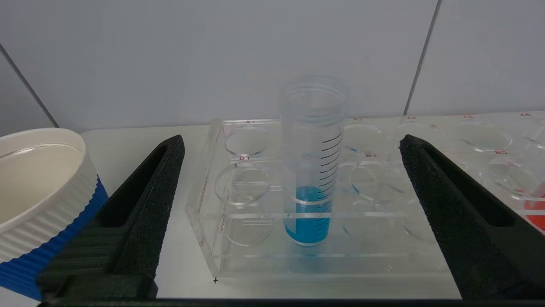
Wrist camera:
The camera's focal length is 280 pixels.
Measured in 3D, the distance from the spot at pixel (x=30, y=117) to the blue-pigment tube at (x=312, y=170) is 37.8 centimetres.
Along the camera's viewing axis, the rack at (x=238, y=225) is 22.1 centimetres out.
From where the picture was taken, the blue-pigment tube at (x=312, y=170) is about 12.7 centimetres away.
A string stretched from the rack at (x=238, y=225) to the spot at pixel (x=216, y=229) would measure 1.8 centimetres.
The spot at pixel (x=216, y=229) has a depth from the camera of 22.0 centimetres.
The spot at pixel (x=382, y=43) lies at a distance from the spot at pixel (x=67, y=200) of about 28.3 centimetres.
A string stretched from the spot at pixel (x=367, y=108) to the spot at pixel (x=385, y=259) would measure 17.5 centimetres.
